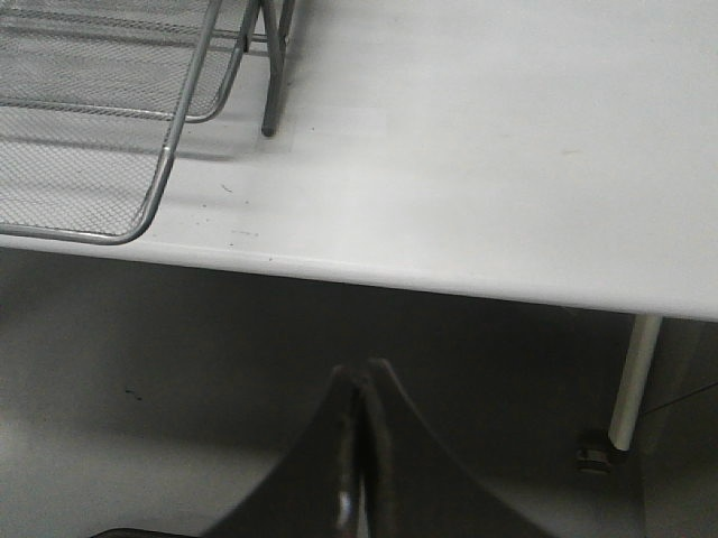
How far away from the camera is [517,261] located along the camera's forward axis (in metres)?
0.40

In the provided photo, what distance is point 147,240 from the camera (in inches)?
16.35

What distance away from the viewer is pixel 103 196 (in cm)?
43.2

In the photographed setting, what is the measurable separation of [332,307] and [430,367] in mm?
223

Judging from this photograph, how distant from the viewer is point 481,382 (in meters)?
1.05

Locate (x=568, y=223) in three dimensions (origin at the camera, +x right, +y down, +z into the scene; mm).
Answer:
(160, -24, 417)

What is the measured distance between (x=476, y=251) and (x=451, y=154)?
89mm

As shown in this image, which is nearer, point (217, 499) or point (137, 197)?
point (137, 197)

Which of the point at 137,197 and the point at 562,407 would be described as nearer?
the point at 137,197

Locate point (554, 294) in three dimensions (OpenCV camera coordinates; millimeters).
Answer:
(142, 27, 395)

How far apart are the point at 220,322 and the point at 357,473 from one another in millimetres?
1114

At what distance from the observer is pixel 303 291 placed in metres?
1.03

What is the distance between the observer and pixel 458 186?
1.420 feet

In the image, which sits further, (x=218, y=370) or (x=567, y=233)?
(x=218, y=370)

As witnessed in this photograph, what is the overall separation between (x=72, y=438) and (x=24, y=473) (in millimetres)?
99

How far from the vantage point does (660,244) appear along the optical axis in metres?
0.41

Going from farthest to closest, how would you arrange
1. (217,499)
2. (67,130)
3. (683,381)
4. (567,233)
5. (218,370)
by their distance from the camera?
(218,370) > (217,499) > (683,381) > (67,130) > (567,233)

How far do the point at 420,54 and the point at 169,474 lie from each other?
896 mm

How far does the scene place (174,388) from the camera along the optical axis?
43.57 inches

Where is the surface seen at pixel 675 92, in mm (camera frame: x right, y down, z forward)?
(271, -139, 472)

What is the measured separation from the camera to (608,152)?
0.44 meters

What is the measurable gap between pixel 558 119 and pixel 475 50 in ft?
0.33

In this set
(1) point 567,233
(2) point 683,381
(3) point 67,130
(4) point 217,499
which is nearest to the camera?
(1) point 567,233
